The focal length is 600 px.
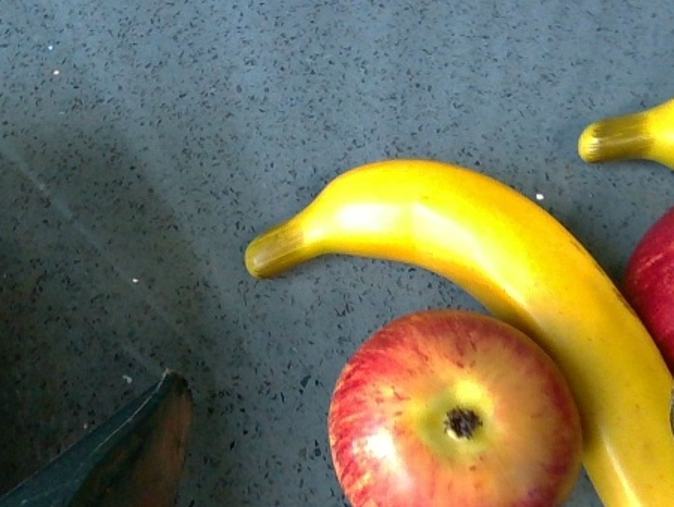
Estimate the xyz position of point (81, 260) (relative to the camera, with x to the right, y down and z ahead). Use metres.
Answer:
(-0.102, 0.003, 0.245)

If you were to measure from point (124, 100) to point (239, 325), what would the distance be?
0.124 meters

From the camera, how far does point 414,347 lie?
0.519 ft

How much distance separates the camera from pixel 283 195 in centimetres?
25.5

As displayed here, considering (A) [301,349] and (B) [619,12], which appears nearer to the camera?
(A) [301,349]

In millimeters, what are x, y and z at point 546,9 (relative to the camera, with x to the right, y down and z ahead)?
(106, -123, 297)

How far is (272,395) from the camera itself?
219mm

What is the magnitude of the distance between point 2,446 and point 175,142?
13.7cm

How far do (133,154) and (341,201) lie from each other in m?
0.103

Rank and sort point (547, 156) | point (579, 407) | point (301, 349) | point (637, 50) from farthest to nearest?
1. point (637, 50)
2. point (547, 156)
3. point (301, 349)
4. point (579, 407)

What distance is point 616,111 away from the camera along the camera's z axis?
269 mm

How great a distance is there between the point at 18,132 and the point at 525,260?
0.226 meters

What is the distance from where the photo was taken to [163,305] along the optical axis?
23.6 cm

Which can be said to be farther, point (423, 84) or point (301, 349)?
point (423, 84)

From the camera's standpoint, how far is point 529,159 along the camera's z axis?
0.259 m

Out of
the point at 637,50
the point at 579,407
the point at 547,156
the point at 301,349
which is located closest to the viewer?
the point at 579,407

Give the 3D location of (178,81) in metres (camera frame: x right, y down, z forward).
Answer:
(-0.073, -0.080, 0.284)

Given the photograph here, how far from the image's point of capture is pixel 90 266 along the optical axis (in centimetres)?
24.4

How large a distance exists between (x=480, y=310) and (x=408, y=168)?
0.062 meters

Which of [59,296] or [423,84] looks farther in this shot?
[423,84]

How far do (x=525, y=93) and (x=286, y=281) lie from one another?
0.143 metres

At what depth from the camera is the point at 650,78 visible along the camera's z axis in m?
0.276

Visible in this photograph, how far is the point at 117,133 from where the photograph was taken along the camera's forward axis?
272 millimetres
